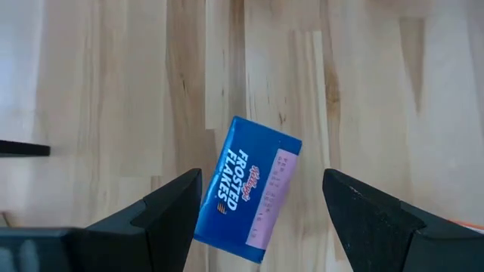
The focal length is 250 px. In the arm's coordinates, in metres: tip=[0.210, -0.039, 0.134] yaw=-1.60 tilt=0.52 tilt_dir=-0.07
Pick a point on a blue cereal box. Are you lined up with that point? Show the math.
Blue cereal box: pixel (248, 199)
Going straight down, the gripper lands at: (261, 180)
Error right in the picture ~ -0.008 m
Error up in the picture ~ -0.010 m
Picture right, in the arm's axes = (cos(yaw), sin(yaw)) = (cos(-1.60), sin(-1.60)) = (-0.029, -1.000)
Picture up, in the arm's axes = (-sin(yaw), cos(yaw)) = (1.000, -0.029)
Move = error right * picture right + error up * picture up = -0.008 * (-0.029, -1.000) + (-0.010) * (1.000, -0.029) = (-0.010, 0.008) m
New position = tip + move = (0.210, -0.039) + (-0.010, 0.008) = (0.200, -0.031) m
Distance to move = sqrt((-0.010)**2 + 0.008**2) = 0.013 m
Lined up (within 0.02 m)? 0.013 < 0.02, so yes
